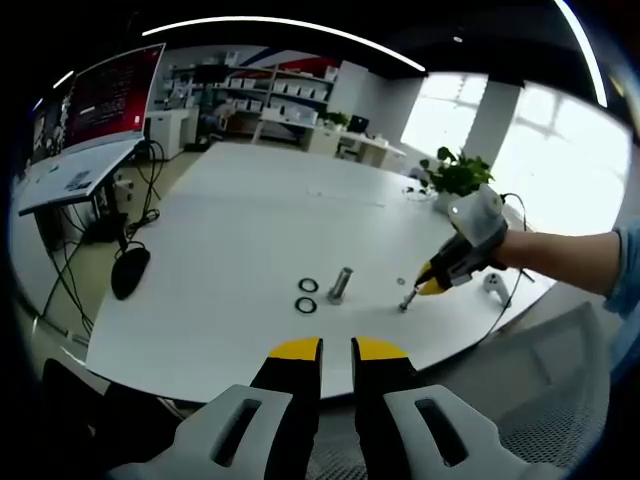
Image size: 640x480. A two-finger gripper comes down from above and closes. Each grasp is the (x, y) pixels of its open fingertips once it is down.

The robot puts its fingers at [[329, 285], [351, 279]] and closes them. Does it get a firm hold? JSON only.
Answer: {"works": true}

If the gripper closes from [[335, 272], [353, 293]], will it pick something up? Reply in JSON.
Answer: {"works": true}

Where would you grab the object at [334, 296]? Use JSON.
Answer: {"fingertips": [[329, 279], [354, 287]]}

